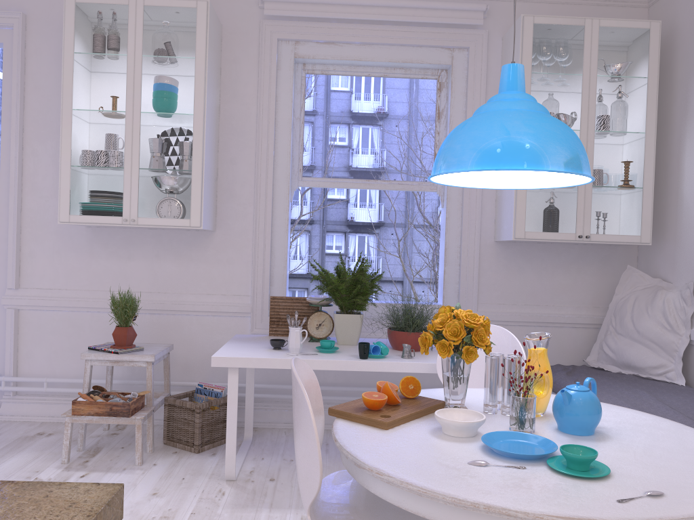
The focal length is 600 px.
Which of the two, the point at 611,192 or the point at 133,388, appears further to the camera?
the point at 133,388

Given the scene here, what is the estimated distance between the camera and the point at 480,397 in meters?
2.18

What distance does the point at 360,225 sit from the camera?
284 inches

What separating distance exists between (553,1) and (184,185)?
8.56 ft

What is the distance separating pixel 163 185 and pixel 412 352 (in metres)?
1.69

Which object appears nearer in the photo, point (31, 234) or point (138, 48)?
point (138, 48)

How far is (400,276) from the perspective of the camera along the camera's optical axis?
23.7 feet

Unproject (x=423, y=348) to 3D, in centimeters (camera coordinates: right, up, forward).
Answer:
(25, -29, 198)

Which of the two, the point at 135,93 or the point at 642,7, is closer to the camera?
the point at 135,93

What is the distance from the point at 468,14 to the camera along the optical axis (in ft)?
12.4

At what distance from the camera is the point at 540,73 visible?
348cm

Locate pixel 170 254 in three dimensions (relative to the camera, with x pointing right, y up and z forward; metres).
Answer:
(-1.13, 0.04, 3.84)

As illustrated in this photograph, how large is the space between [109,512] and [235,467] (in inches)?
90.8

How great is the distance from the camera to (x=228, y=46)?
3821mm

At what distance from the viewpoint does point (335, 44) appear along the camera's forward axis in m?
3.87

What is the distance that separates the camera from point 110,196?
3.43m

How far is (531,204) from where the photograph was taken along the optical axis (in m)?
3.49

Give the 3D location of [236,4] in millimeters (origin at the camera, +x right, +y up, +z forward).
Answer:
(-704, 1625, 3816)

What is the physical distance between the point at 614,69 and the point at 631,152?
19.3 inches

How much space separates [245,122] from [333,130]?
0.59 meters

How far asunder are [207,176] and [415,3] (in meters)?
1.67
